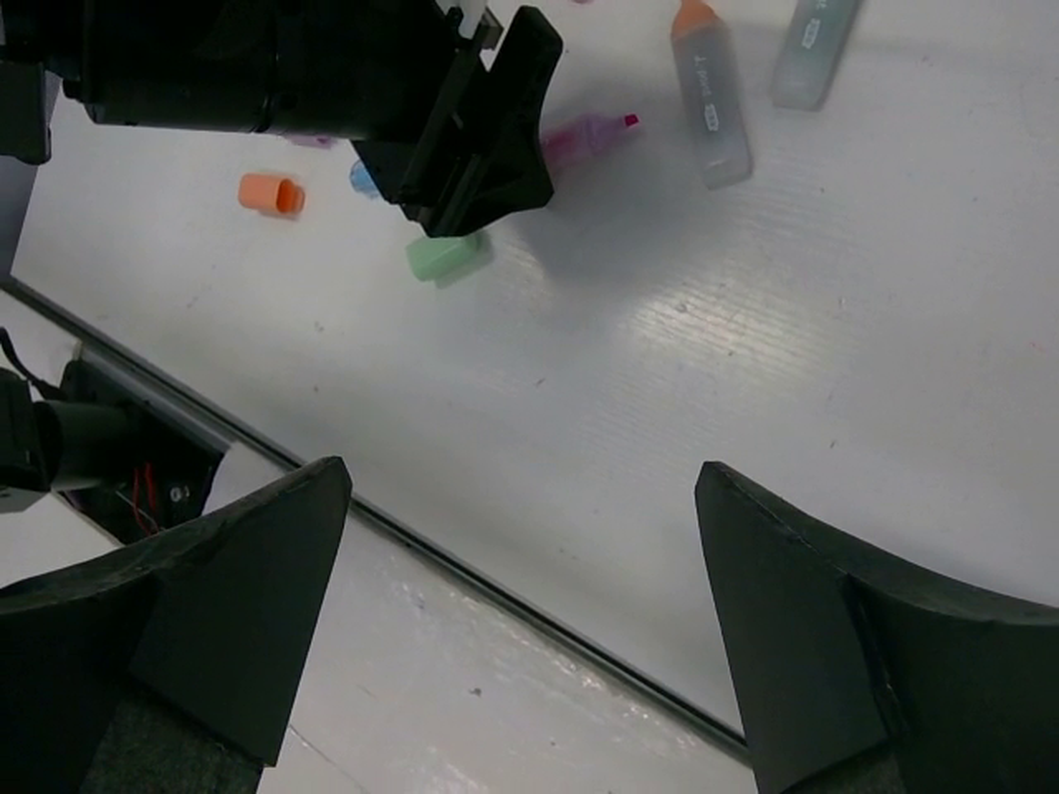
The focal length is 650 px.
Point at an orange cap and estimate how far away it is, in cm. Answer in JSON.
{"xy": [270, 194], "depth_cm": 42.2}
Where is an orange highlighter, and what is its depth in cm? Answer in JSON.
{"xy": [704, 53], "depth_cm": 30.4}
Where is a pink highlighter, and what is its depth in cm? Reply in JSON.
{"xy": [589, 136], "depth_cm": 33.5}
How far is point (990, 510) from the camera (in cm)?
25.3
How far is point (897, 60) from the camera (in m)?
0.276
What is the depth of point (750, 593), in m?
0.111
